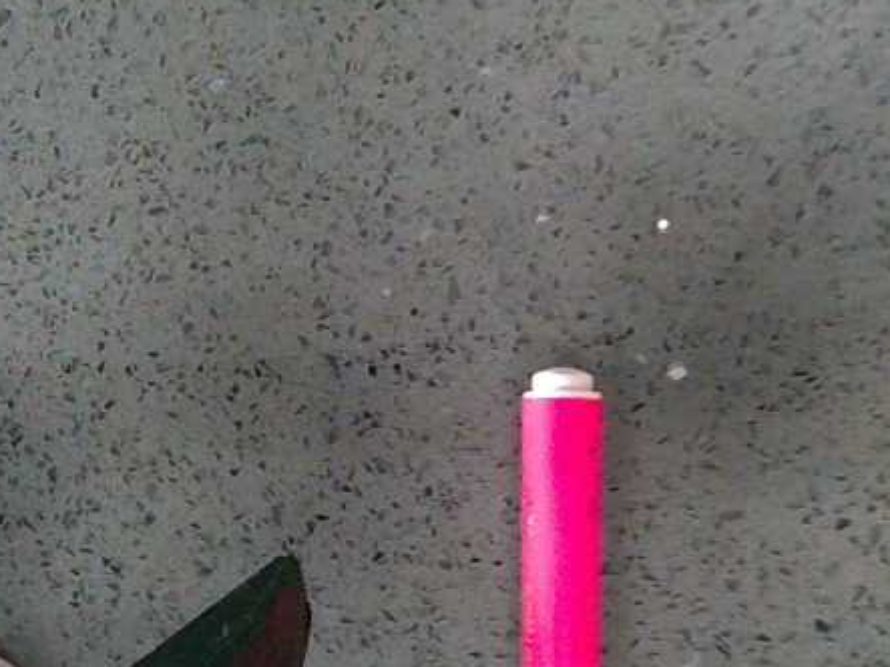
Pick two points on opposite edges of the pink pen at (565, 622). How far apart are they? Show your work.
Physical size ≈ 1.5 cm
Edges: (523, 622), (599, 622)
Size in pixels = 599 − 523 = 76 px
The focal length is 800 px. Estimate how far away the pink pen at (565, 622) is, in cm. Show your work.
Distance = focal length × physical size ÷ size in pixels = 800 × 1.5 ÷ 76 = 15.8 cm
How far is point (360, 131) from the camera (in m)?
0.17
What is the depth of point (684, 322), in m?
0.16
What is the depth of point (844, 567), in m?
0.16
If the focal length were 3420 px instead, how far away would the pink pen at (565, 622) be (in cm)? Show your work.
Distance = focal length × physical size ÷ size in pixels = 3420 × 1.5 ÷ 76 = 67.5 cm
